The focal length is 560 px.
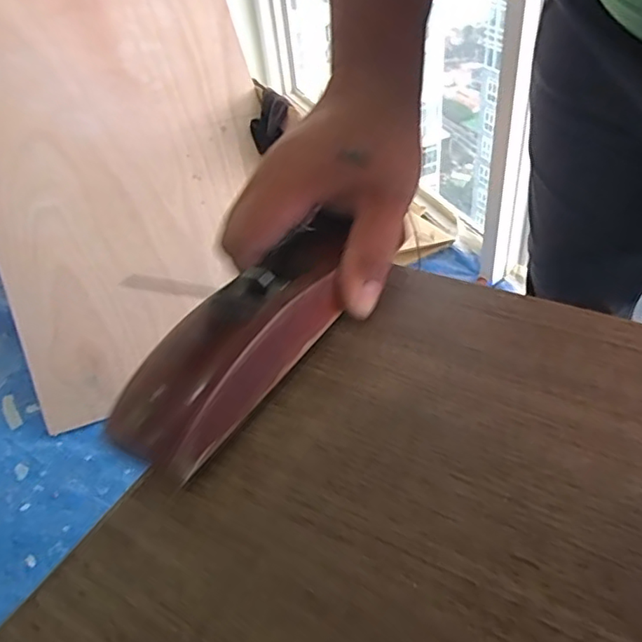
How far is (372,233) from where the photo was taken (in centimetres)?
27.1

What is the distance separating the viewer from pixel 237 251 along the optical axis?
28.2 centimetres

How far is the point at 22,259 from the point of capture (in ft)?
3.576

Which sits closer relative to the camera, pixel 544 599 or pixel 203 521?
pixel 544 599

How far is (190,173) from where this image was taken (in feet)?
3.768

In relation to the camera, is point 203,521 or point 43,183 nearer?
point 203,521

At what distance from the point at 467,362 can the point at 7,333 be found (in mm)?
1342

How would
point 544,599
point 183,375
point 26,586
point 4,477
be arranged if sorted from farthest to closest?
point 4,477 > point 26,586 > point 183,375 > point 544,599

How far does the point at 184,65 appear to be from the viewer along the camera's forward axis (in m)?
1.161

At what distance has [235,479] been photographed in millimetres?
224

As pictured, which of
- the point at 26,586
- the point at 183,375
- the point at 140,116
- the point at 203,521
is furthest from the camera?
the point at 140,116

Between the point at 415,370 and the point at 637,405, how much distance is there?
9.2cm

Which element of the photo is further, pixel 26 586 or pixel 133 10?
pixel 133 10

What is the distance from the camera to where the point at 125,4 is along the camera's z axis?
113.4cm

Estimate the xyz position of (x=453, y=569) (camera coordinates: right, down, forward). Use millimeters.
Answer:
(44, 84, 188)

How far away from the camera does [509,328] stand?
272 millimetres

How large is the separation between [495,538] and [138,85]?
117.5 centimetres

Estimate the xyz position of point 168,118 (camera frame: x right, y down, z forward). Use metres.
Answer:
(-0.312, -0.416, 1.147)

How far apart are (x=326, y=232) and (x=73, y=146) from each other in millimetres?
1009

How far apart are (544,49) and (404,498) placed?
43.8 centimetres

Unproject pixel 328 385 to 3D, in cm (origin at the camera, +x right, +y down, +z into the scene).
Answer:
(0.3, 3.0, 25.9)

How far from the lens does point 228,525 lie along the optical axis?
20.9 cm

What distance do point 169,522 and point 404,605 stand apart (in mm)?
91
